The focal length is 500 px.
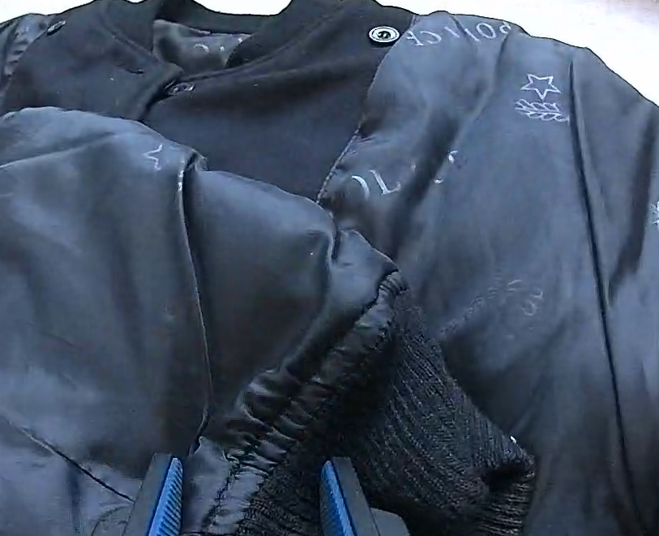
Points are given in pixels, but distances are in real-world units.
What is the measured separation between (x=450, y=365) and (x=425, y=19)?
0.18 metres

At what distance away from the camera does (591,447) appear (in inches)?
3.60

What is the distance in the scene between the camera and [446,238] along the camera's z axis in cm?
13.7

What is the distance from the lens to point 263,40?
24.5 cm

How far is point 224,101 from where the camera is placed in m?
0.21

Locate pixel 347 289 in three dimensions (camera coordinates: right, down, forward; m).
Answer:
(0.004, 0.005, 0.109)

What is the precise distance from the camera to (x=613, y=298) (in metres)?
0.11

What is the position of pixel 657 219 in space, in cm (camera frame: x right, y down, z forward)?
(9.7, -1.8, 12.5)

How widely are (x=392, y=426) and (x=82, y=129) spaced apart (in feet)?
0.45

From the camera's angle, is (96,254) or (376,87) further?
(376,87)

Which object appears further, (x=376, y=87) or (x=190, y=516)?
(x=376, y=87)

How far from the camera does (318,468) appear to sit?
0.328ft

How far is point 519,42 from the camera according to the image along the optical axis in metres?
0.20

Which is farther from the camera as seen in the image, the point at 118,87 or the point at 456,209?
the point at 118,87

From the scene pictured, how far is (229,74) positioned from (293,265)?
5.94 inches

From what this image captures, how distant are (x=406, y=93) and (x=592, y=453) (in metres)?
0.14

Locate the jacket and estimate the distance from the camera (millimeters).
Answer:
(619, 216), 124 millimeters

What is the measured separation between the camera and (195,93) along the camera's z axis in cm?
21.3
